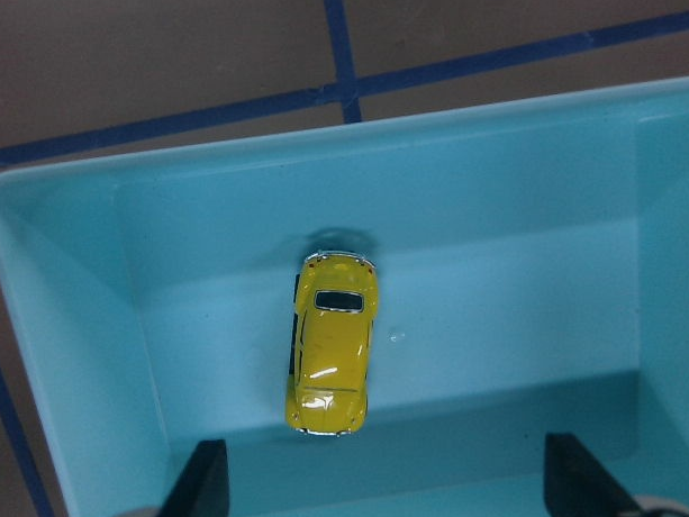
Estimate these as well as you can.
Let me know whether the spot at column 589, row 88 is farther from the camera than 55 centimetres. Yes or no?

no

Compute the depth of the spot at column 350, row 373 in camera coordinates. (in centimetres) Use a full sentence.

From the viewpoint of this photo, the spot at column 350, row 373 is 28.1 centimetres away.

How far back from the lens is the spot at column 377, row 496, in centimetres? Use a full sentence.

From the lens, the spot at column 377, row 496 is about 33.9 centimetres away.

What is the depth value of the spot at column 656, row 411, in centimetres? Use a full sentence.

Relative to the camera, the spot at column 656, row 411 sits at a depth of 31.8 centimetres.

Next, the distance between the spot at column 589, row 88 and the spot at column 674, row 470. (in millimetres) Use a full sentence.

Between the spot at column 589, row 88 and the spot at column 674, row 470, the distance is 230 millimetres.

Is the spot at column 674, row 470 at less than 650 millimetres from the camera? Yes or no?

yes

